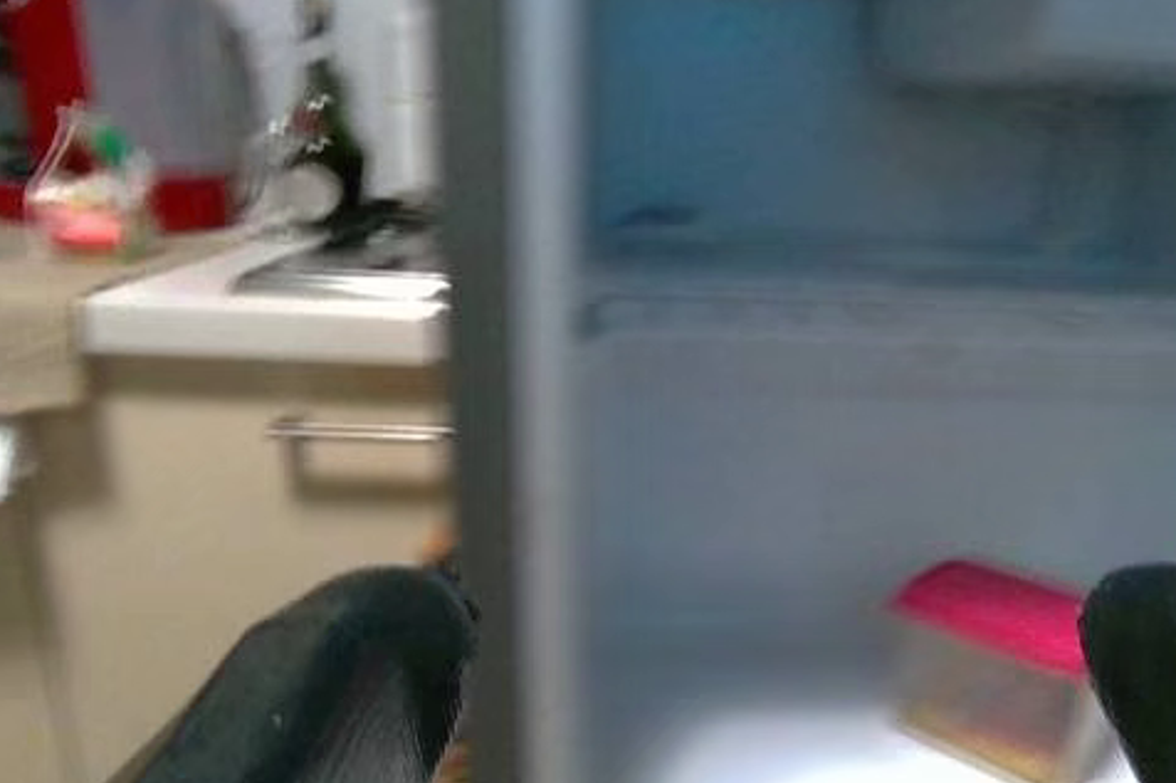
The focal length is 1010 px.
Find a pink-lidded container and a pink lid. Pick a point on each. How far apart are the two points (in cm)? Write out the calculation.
Pink-lidded container: at (991, 675), depth ≈ 40.4 cm
Pink lid: at (1021, 618), depth ≈ 41.0 cm
Difference in the image plane ≈ 2.6 cm
Depth difference = 41.0 - 40.4 = 0.6 cm
Total distance = √(difference in the image plane² + depth difference²) = √(2.6² + 0.6²) = 2.7 cm
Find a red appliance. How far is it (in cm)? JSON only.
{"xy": [102, 13], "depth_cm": 88.9}
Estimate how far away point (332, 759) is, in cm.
6.9
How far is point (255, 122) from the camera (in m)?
1.101
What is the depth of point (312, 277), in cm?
71.4
